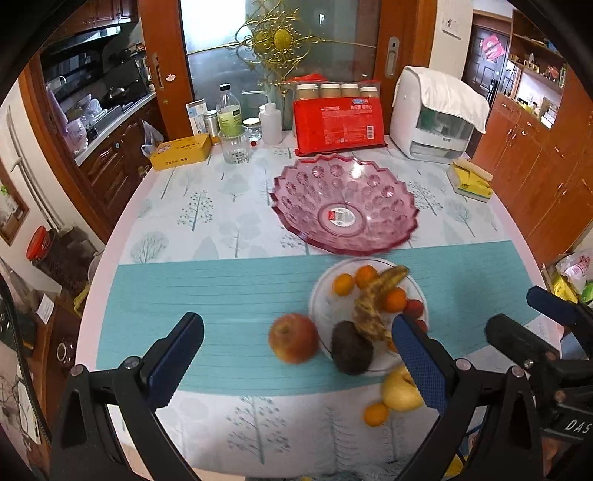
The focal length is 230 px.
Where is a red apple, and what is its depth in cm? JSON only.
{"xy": [293, 339], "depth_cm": 26.2}
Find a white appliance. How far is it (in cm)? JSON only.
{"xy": [437, 111], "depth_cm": 43.1}
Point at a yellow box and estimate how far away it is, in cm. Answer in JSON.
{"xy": [192, 149], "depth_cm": 56.1}
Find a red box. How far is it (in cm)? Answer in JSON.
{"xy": [340, 122], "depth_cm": 53.6}
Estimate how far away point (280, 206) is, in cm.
38.7
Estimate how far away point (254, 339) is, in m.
0.32
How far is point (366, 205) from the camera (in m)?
0.47
